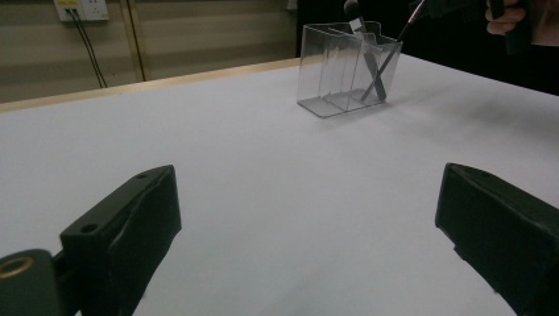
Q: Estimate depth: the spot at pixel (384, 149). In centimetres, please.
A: Close to 31.0 centimetres.
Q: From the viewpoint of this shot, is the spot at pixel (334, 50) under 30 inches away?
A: Yes.
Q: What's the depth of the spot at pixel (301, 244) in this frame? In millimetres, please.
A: It's 198 millimetres away.
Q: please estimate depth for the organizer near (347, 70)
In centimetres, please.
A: Estimated at 33.8 centimetres.
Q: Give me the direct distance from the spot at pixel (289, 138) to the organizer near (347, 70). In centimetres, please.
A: It comes to 11.0 centimetres.
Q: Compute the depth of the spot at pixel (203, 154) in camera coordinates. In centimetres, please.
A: It's 28.0 centimetres away.
